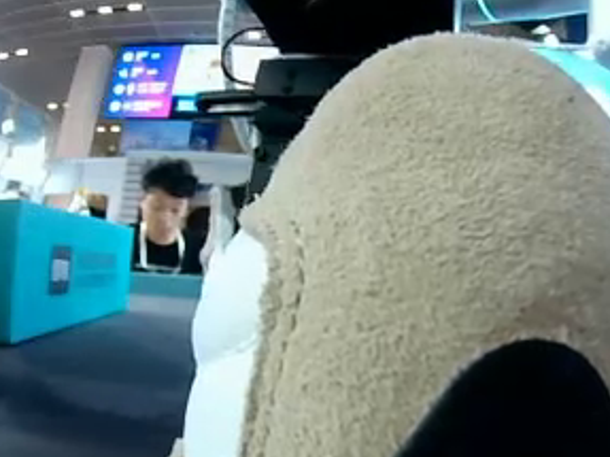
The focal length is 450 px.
the point at (x=94, y=149) distance from lens: 5.8 m.
the point at (x=181, y=243) or the point at (x=98, y=141) nearer camera: The point at (x=181, y=243).
deeper object, the point at (x=86, y=30) vs the point at (x=402, y=368): The point at (x=86, y=30).
